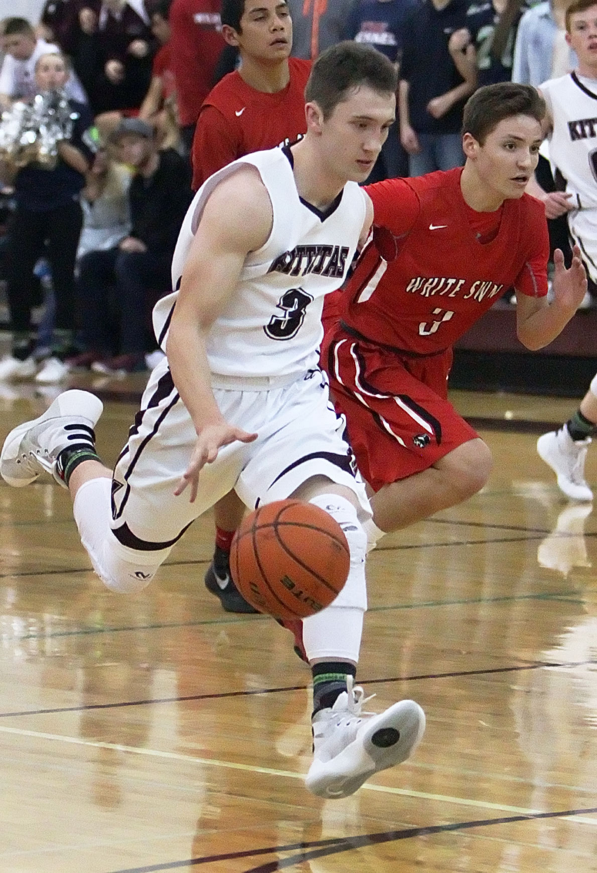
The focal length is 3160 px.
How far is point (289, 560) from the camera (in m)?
5.934
